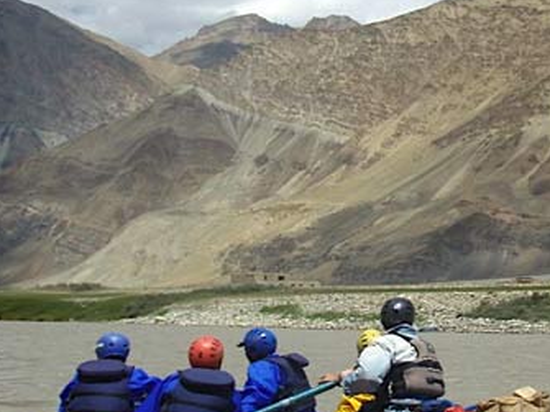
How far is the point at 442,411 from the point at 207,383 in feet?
8.52

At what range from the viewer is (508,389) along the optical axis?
83.3 ft

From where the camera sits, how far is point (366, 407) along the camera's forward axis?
39.0 ft

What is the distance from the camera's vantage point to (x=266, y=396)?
43.7ft

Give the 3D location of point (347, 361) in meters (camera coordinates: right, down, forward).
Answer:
(2.02, 4.38, 34.64)

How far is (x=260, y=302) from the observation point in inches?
2804

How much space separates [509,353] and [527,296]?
68.5 feet

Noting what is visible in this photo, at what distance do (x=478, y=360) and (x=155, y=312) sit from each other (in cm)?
4391

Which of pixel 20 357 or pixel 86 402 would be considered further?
pixel 20 357

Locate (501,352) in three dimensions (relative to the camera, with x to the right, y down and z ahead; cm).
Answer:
(703, 454, 3798)

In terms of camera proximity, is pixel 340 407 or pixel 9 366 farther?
pixel 9 366

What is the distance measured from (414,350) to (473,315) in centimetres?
4568

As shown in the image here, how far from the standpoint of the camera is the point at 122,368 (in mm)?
13378

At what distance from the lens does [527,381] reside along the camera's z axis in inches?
1077

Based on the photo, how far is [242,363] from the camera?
37181 millimetres

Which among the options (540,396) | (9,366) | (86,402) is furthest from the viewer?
(9,366)

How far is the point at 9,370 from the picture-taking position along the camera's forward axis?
113 ft

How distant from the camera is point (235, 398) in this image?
13.4m

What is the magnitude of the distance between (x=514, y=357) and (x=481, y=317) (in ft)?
67.2

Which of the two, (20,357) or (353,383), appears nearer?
(353,383)

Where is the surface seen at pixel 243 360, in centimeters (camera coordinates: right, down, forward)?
(-95, 475, 3821)

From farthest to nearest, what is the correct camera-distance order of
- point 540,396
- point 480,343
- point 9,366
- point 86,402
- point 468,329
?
point 468,329 > point 480,343 > point 9,366 > point 86,402 > point 540,396

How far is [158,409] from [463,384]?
14904 mm
